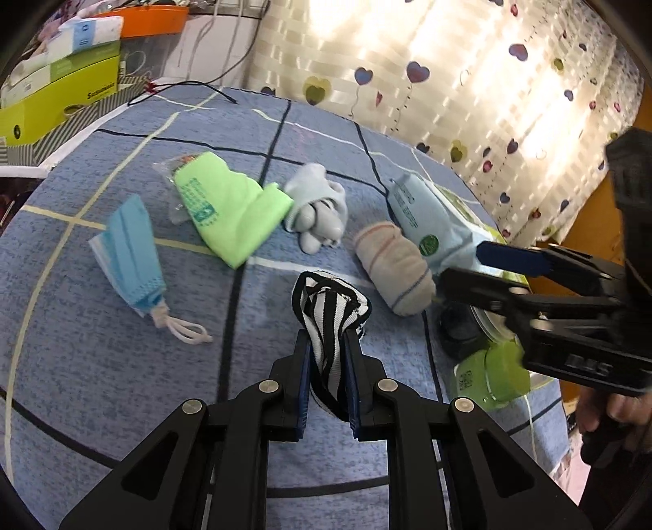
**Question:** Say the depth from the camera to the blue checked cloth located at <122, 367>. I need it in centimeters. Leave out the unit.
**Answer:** 10.3

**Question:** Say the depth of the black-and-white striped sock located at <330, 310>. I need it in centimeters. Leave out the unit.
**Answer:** 11.4

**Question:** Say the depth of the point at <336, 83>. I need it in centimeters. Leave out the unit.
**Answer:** 45.3

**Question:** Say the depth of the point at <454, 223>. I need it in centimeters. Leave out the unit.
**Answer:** 22.5

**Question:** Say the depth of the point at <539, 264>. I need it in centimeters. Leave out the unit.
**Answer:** 12.5

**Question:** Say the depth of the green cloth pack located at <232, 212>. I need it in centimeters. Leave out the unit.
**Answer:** 18.8

